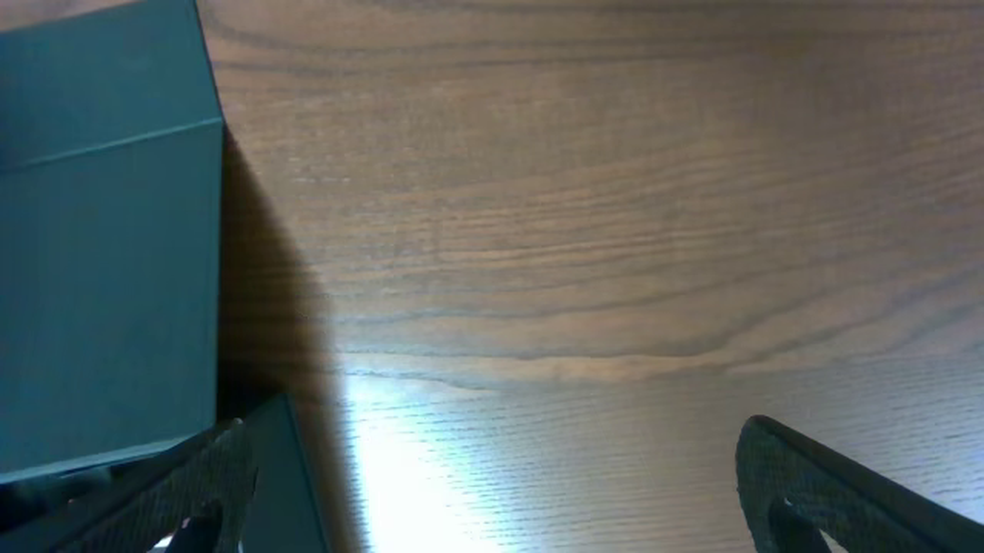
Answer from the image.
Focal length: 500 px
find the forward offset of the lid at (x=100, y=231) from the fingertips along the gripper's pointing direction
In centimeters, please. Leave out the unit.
18.7
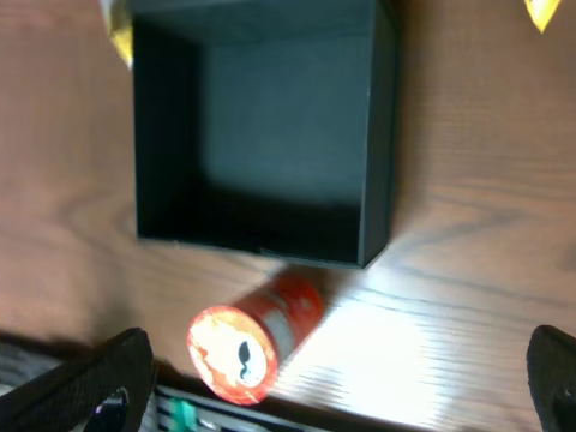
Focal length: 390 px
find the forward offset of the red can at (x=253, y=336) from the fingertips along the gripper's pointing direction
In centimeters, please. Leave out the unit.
14.0
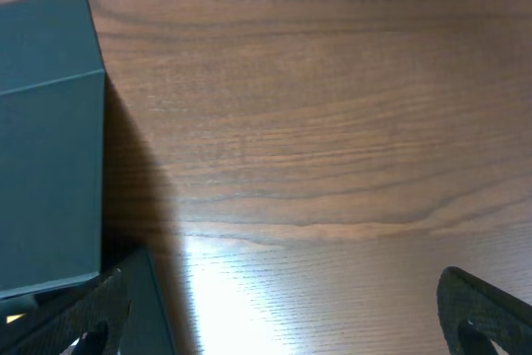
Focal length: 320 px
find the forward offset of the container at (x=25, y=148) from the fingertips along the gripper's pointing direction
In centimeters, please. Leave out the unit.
18.3
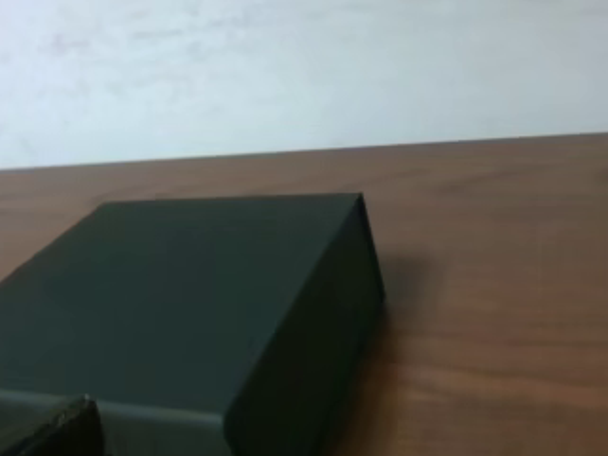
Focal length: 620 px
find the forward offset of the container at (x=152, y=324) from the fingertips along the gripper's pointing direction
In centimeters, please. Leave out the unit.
17.3
